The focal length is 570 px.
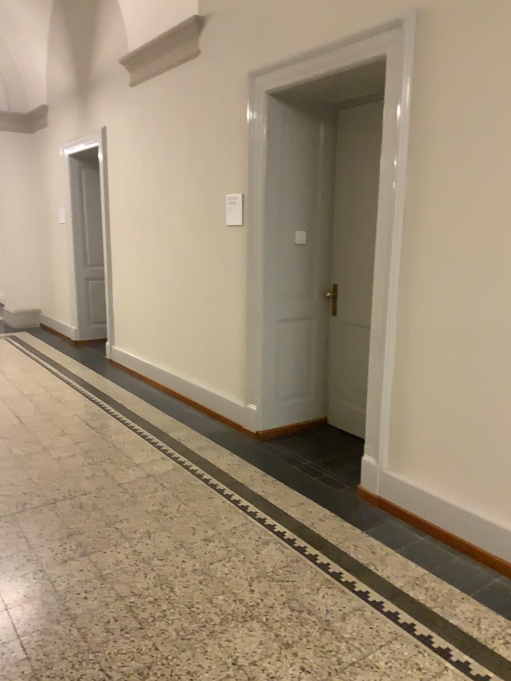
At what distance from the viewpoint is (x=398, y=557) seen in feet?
8.72

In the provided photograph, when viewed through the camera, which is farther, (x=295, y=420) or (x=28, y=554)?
(x=295, y=420)

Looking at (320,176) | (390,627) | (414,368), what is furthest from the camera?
(320,176)

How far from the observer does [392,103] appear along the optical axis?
283 cm

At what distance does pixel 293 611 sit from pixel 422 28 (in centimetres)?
265

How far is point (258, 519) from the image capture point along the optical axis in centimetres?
301

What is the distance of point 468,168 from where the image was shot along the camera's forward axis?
100 inches

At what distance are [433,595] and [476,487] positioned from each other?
55 centimetres

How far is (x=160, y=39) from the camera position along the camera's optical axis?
4.64 m

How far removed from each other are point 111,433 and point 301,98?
2.69m

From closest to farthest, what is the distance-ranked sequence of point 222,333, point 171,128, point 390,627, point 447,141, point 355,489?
point 390,627 < point 447,141 < point 355,489 < point 222,333 < point 171,128

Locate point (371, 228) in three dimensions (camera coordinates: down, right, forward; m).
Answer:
(-0.77, 0.80, 3.94)

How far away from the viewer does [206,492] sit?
3.30m

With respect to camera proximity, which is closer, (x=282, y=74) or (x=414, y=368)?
(x=414, y=368)

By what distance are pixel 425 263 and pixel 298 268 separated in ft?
4.59

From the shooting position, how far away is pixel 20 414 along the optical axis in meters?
4.55

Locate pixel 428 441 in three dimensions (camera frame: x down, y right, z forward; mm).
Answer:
(510, 873, 2901)

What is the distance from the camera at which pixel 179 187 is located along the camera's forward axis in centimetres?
474

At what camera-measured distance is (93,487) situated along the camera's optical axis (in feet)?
11.0

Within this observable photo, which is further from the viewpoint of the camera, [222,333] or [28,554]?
[222,333]

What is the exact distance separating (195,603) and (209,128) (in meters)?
3.31

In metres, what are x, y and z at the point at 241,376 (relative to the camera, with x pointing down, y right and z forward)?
(0.26, -0.10, 4.17)

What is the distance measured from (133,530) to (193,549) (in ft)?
1.16
